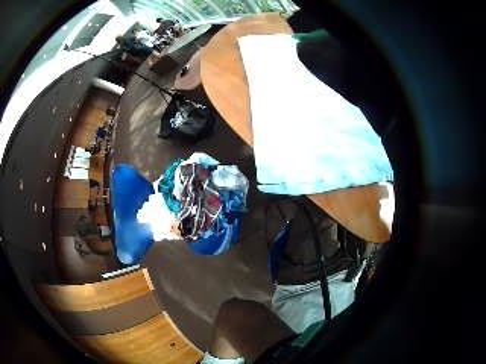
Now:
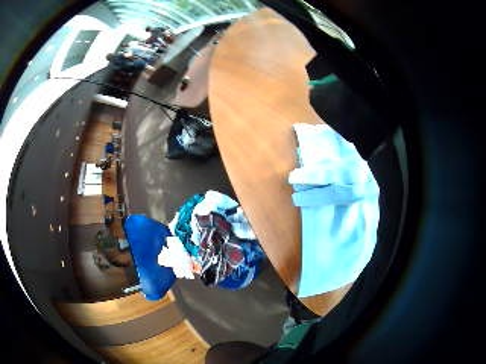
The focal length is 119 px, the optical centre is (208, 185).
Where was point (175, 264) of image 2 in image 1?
[154, 221]
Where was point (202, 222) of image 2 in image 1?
[185, 170]
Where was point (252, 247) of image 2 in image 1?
[231, 197]
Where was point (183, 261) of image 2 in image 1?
[162, 220]
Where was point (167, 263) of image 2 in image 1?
[146, 218]
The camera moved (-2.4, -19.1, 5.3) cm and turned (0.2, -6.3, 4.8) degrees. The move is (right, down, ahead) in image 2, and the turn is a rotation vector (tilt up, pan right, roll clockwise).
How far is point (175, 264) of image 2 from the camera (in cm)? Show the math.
Match in image 1: (154, 221)
Lens distortion: too large to triangulate
Estimated depth ≈ 47.9 cm
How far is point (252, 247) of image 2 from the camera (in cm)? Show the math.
Match in image 1: (231, 197)
Lens distortion: too large to triangulate
Estimated depth ≈ 38.2 cm
